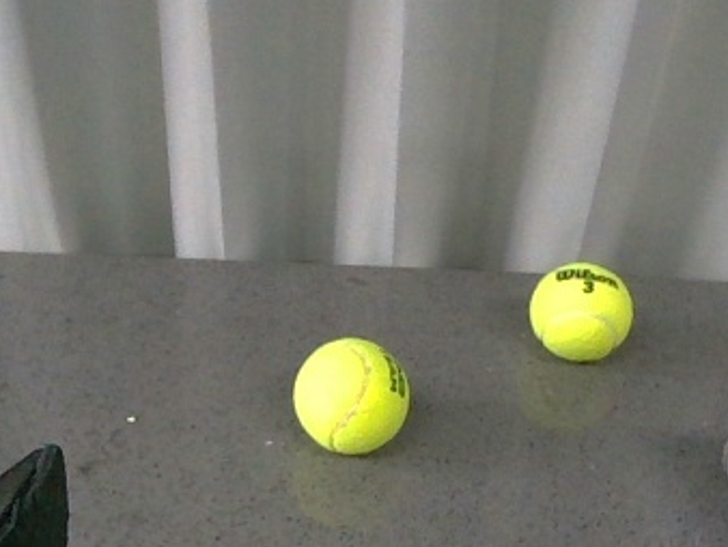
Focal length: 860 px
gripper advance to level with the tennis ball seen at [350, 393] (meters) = 0.312
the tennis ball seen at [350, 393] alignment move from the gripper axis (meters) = right: 0.001; down: 0.212
